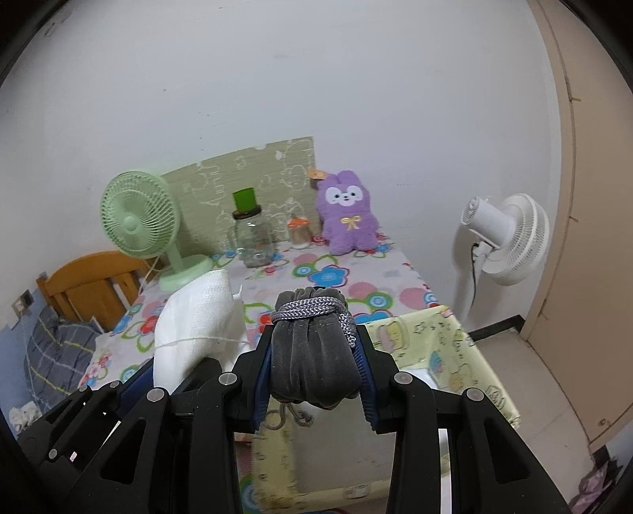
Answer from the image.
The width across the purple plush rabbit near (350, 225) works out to 12 centimeters.
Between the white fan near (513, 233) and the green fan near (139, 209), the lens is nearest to the green fan.
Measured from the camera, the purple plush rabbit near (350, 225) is 55 centimeters away.
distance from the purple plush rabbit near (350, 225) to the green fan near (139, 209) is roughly 48 centimeters
